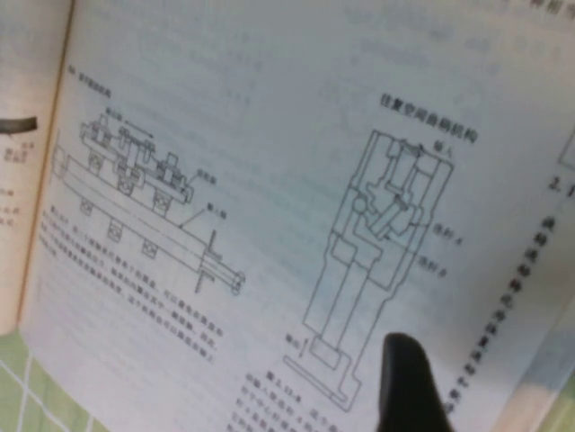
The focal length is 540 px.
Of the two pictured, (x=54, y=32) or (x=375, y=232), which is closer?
(x=375, y=232)

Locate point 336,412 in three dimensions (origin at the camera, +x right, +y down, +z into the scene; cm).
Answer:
(1.4, 5.0, 14.9)

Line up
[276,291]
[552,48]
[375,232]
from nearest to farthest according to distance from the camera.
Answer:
1. [552,48]
2. [375,232]
3. [276,291]

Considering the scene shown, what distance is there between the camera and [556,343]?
0.116 m

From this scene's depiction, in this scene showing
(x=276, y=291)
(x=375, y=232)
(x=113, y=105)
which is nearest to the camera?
(x=375, y=232)

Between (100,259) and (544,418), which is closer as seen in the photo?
(544,418)

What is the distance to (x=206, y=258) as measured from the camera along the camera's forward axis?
6.71 inches

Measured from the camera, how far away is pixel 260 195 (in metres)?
0.156

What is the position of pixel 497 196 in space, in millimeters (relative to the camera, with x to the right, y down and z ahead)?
(46, -7, 119)

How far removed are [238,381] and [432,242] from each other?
77 mm

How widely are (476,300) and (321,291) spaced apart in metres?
0.041

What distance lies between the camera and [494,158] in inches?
4.66

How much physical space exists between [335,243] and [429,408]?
0.063m

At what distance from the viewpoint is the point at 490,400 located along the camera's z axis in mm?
124

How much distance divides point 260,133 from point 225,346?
67mm

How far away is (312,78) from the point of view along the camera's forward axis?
0.142m

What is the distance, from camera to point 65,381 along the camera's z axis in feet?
0.722

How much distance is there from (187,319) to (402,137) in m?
0.093

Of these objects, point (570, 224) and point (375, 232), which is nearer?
point (570, 224)

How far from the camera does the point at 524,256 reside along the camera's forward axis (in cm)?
11.7

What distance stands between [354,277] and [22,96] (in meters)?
0.135

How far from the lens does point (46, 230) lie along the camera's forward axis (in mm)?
214

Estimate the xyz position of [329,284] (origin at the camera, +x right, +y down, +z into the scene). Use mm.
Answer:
(12, 15, 146)
